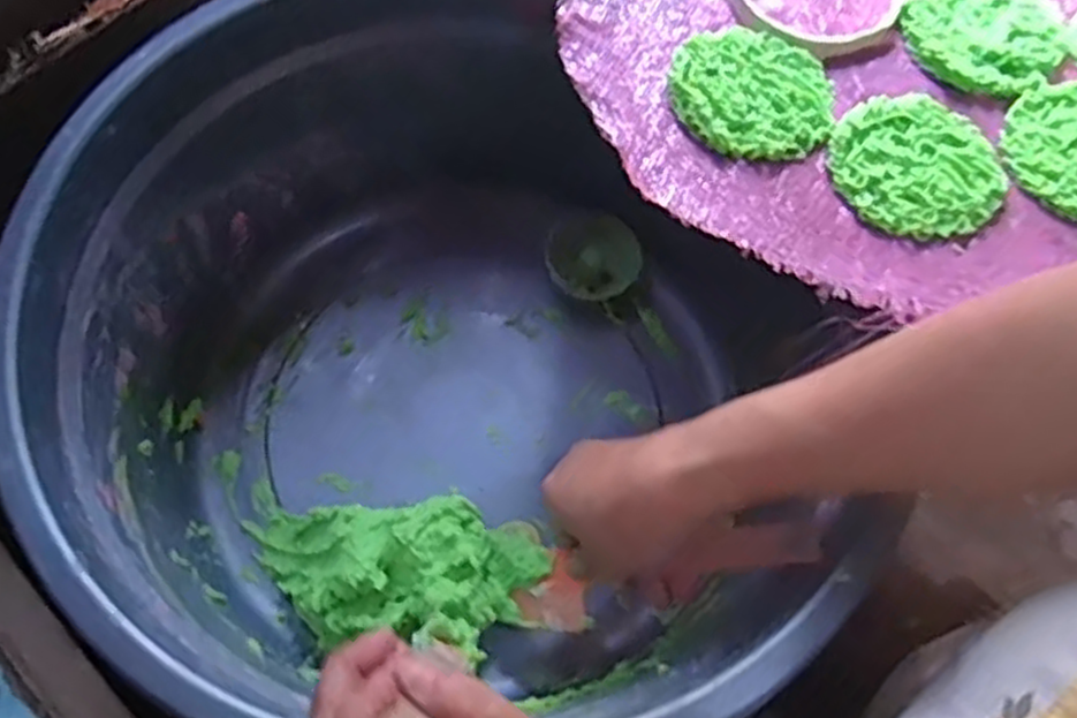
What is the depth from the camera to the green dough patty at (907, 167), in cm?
40.9
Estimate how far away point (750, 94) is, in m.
0.414
